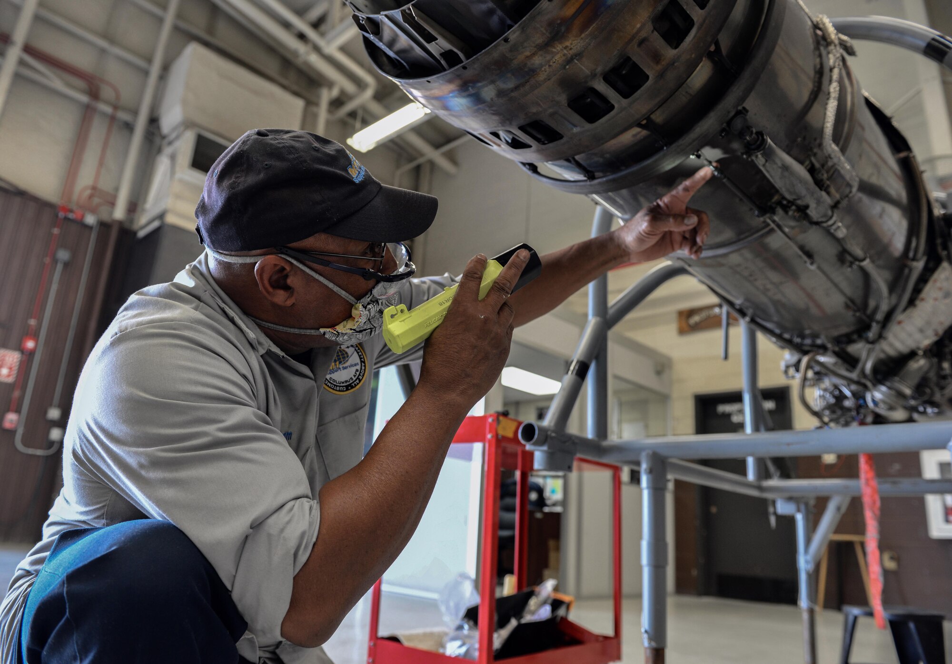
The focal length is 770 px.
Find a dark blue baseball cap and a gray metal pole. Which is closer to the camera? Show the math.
Dark blue baseball cap: pixel (300, 196), depth ~ 86.7 cm
Gray metal pole: pixel (602, 341), depth ~ 169.4 cm
Comparison: 86.7 < 169.4
Closer: dark blue baseball cap
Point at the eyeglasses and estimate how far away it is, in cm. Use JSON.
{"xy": [361, 271], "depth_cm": 93.8}
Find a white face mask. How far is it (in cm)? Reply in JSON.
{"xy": [347, 327], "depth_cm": 97.1}
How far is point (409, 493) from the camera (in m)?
0.780
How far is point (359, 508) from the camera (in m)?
0.761
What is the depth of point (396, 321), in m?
0.900
